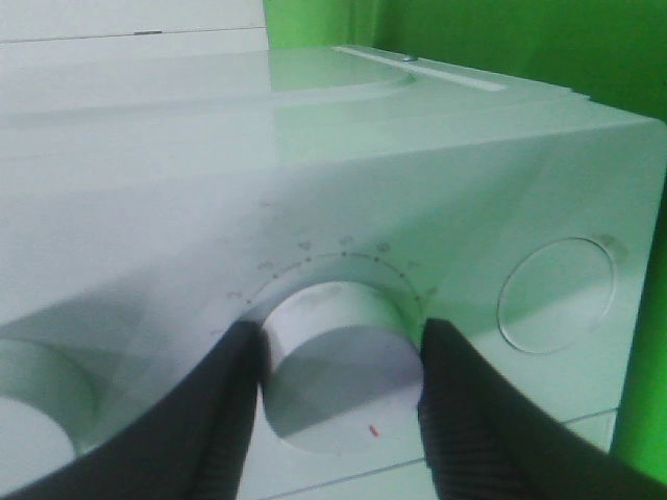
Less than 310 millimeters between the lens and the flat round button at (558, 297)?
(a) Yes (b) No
(a) Yes
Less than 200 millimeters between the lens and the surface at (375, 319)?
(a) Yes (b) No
(a) Yes
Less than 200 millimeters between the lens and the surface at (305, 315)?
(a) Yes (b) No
(a) Yes
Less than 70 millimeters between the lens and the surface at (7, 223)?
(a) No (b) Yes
(a) No
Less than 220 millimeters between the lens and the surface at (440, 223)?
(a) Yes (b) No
(a) Yes
